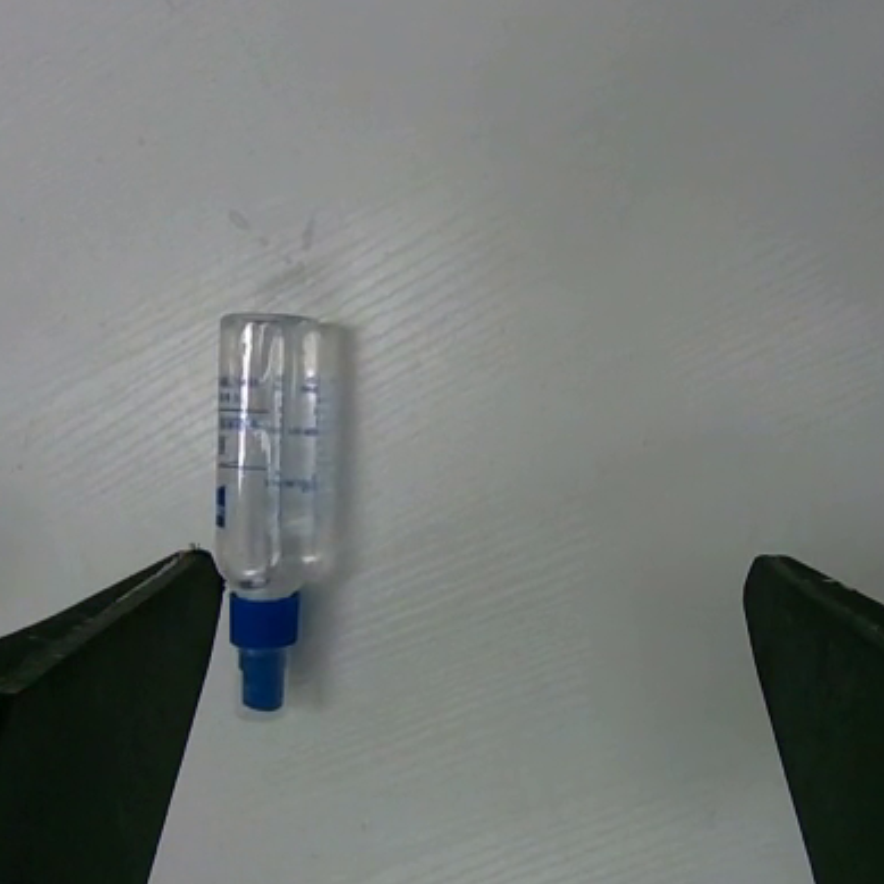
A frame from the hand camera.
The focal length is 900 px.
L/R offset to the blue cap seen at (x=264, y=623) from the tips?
68mm to the left
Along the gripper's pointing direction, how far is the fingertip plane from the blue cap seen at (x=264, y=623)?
62mm
